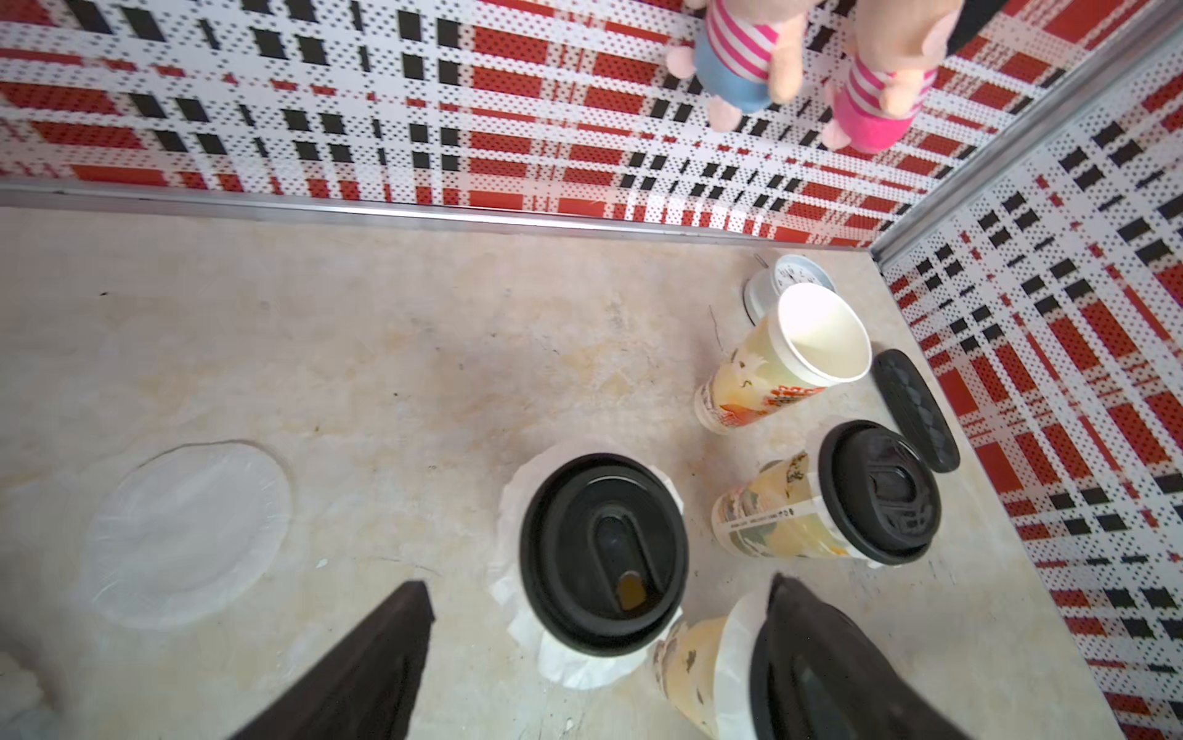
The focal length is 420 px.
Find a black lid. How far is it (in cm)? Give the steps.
Pixel: (605, 563)
Edges: (520, 554), (687, 554)
Apparent span = 687 - 520 = 167 px
Real span ≈ 8.2 cm
Distance = focal length × real span / apparent span = 420 × 8.2 / 167 = 20.6 cm
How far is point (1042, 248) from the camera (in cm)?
57.2
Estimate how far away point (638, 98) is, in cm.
45.9
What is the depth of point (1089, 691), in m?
0.47
